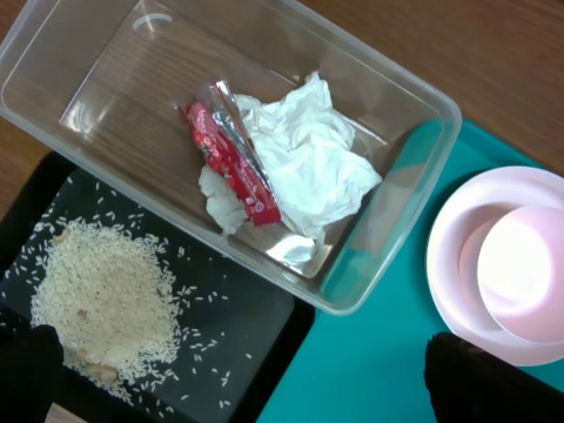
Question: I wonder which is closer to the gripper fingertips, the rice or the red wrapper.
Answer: the red wrapper

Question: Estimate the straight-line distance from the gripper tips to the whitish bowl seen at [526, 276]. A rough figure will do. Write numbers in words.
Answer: three hundred ninety-two millimetres

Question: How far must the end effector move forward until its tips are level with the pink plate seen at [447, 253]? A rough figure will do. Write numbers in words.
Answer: two hundred forty-one millimetres

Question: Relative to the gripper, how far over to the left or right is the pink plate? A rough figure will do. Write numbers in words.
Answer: one hundred ninety-three millimetres right

